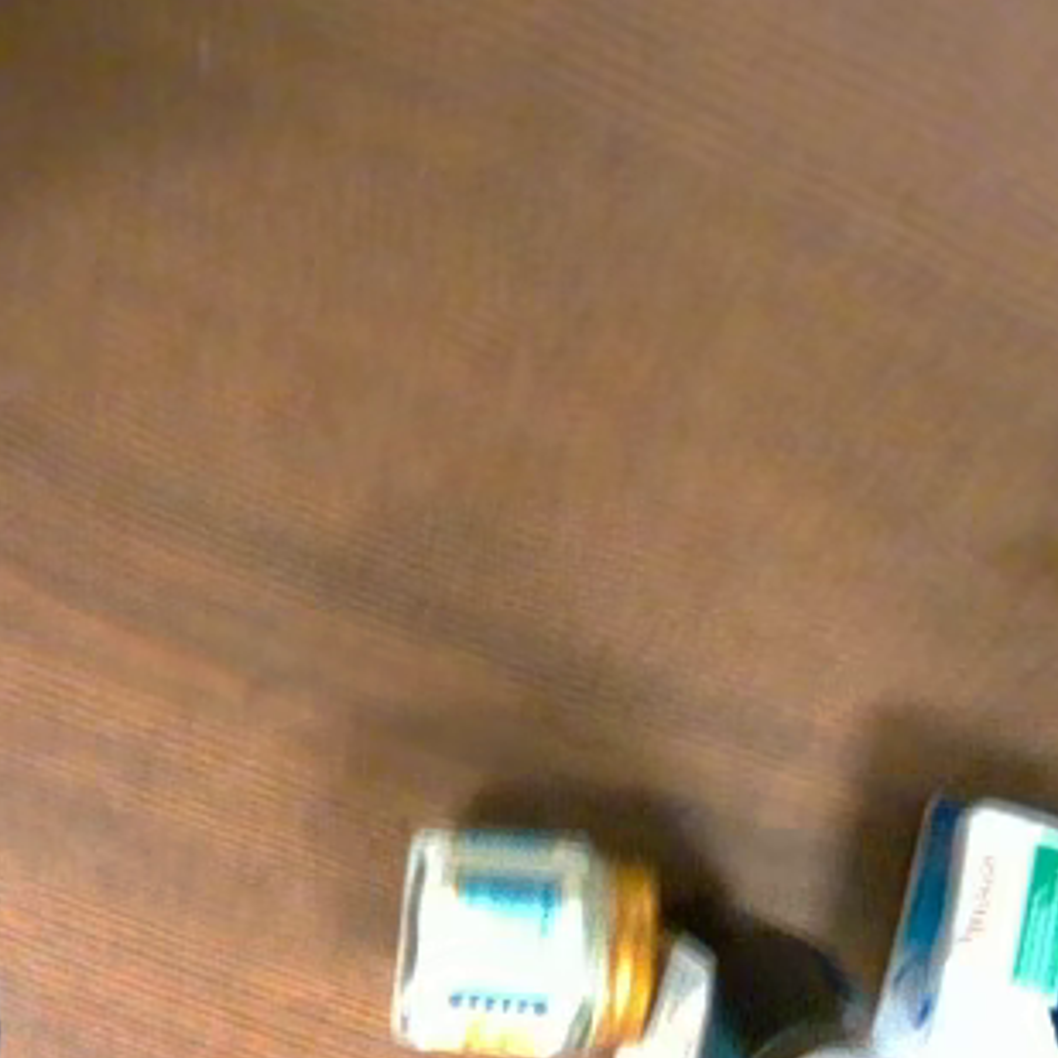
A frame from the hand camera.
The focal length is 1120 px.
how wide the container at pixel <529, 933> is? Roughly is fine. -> 5 centimeters
